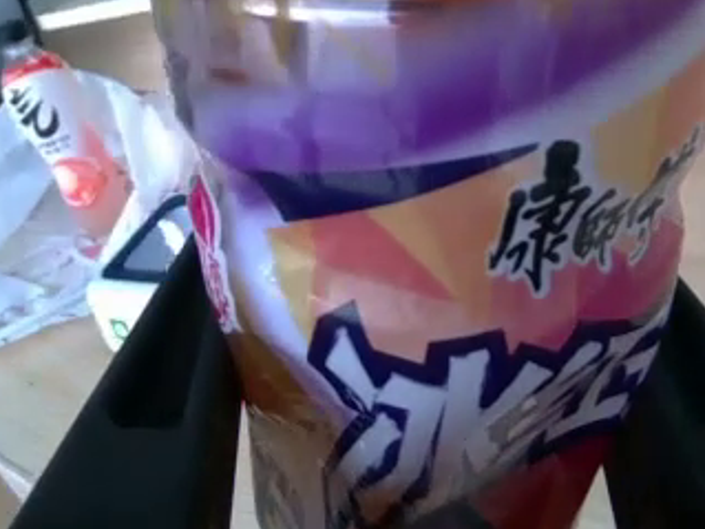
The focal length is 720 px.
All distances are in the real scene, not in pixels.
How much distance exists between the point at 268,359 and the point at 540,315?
0.030 m

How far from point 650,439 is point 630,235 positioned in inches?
1.06

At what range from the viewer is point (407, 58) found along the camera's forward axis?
0.058 m

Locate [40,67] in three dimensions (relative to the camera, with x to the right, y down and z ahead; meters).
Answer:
(-0.276, -0.175, 0.646)

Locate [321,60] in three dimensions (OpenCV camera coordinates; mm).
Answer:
(-2, -17, 60)

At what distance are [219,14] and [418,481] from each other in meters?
0.054

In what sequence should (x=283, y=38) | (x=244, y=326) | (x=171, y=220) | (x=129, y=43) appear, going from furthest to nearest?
(x=129, y=43) → (x=171, y=220) → (x=244, y=326) → (x=283, y=38)

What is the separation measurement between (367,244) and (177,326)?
0.038 meters

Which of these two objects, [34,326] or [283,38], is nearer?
[283,38]

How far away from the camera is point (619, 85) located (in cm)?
6.1

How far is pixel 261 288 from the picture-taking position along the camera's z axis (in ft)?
0.252

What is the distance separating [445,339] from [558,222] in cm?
1.6

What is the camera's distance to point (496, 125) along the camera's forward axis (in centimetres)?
6.1

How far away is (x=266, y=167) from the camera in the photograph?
0.223 feet

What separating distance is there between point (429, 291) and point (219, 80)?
2.7 centimetres

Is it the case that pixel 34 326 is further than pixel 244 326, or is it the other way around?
pixel 34 326

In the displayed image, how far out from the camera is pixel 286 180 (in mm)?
68

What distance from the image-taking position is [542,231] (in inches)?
2.64

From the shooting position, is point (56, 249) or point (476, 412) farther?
point (56, 249)

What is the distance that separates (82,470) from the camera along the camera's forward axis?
75 mm

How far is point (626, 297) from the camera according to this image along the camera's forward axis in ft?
0.247

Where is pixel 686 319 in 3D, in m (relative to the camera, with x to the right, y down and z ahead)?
(0.043, 0.007, 0.094)

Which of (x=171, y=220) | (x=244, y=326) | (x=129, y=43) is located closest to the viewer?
(x=244, y=326)
